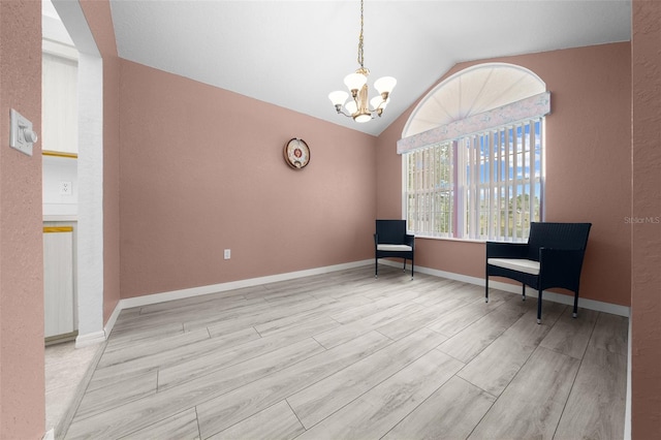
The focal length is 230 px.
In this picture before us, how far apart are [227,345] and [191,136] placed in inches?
90.6

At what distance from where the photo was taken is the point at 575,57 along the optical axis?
2.46 m

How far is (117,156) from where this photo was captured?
7.42 ft

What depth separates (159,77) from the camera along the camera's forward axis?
2514 millimetres

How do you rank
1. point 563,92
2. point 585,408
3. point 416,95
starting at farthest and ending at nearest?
1. point 416,95
2. point 563,92
3. point 585,408

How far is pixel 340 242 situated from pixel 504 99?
305 cm

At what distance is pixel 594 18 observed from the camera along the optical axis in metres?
2.09

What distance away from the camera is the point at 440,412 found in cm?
112

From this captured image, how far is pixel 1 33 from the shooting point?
647 millimetres

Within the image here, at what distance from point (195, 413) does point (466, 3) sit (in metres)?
3.77

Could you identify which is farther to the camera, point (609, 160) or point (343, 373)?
point (609, 160)

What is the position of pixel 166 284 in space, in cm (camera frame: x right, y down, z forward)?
(-181, 71, 257)

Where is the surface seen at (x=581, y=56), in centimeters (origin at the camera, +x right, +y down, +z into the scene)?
(263, -171, 243)

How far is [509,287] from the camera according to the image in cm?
288

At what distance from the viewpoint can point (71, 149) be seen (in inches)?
74.5

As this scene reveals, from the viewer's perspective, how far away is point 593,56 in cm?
237

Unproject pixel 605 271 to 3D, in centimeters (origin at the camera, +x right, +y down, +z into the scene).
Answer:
(274, 51, 231)

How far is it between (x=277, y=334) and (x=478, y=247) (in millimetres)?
2843

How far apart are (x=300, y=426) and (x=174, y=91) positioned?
3256 millimetres

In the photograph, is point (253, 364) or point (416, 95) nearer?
point (253, 364)

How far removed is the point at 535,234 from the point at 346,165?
2.78m

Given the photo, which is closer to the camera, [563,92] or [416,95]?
[563,92]

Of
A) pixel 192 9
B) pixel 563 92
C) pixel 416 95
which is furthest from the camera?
pixel 416 95
